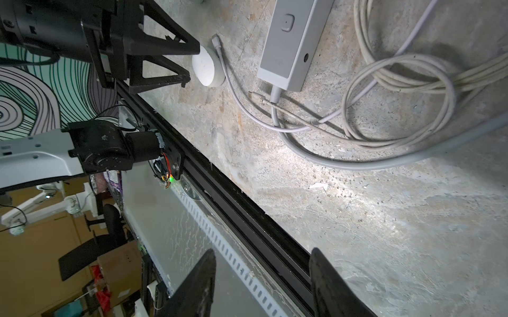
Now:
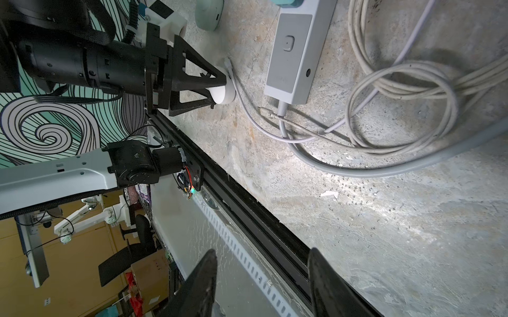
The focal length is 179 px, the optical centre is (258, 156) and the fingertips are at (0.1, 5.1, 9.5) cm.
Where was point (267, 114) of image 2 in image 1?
[259, 99]
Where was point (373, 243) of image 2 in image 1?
[359, 235]
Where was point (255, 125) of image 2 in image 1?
[244, 112]
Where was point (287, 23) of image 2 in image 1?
[286, 1]
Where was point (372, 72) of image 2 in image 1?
[374, 62]
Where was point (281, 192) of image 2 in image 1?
[268, 183]
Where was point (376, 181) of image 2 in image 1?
[366, 174]
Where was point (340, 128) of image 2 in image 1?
[335, 119]
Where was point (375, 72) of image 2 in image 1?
[377, 61]
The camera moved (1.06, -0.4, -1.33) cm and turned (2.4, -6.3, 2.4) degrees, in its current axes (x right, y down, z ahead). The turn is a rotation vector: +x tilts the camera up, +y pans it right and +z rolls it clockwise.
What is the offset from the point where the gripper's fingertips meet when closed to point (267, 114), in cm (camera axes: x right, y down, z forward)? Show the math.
Same point in image 1: (259, 99)
Lens distortion: small
Corrected for the turn = (259, 99) rotated by (-2.4, 6.3, -2.4) degrees = (276, 106)
Shift in x = 276 − 267 = 9 px, too small to triangulate
Depth by eye ≈ 25.0 cm
Right of the camera ≈ 1.3 cm
Down from the camera ≈ -5.6 cm
From the fingertips = (right, down, depth) − fingertips = (1.3, -5.6, 25.0) − (0.1, 5.1, 9.5) = (1.2, -10.7, 15.5) cm
Would closing now pinch that exact spot? no
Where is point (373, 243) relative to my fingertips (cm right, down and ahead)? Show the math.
Same point in image 1: (359, 235)
Lens distortion: small
Corrected for the turn = (359, 235) rotated by (-2.4, 6.3, -2.4) degrees = (393, 245)
Shift in x = 393 − 373 = 20 px
Pixels from centre = 393 − 258 = 135 px
Depth = (focal length × move right − pixels from centre × move ahead) / shift = (179 × 1.06 − 135 × (-1.33)) / 20 = (189.74 − (-179.55)) / 20 = 369.29 / 20 = 18.5 cm
Right of the camera ≈ 12.0 cm
Down from the camera ≈ 8.4 cm
From the fingertips = (right, down, depth) − fingertips = (12.0, 8.4, 18.5) − (0.1, 5.1, 9.5) = (11.9, 3.3, 9.0) cm
Would closing now pinch that exact spot? no
